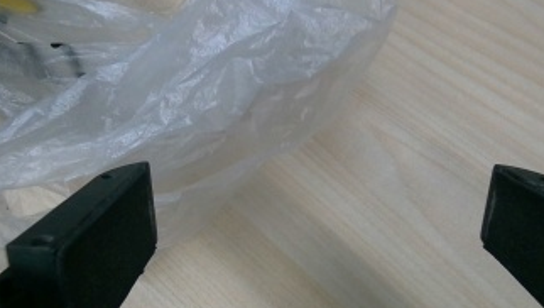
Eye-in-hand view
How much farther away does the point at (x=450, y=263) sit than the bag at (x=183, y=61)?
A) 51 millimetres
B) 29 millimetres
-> B
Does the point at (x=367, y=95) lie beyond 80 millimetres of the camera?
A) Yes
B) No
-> A
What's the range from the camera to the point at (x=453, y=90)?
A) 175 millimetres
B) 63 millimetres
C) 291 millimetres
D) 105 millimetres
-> A
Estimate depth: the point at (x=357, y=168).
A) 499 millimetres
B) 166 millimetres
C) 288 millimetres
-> B
